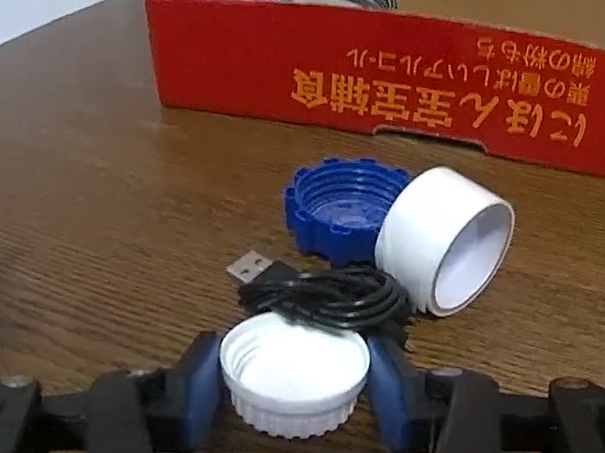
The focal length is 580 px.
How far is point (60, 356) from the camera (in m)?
0.174
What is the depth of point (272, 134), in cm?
30.2
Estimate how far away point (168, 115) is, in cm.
32.6
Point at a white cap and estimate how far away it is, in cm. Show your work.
Position in the image: (294, 375)
Opposite edges: (220, 361), (359, 395)
Size in pixels = √((359 - 220)² + (395 - 361)²) = 143 px
Physical size ≈ 3.2 cm
Distance from the camera = focal length × physical size / size in pixels = 580 × 3.2 / 143 = 13.0 cm
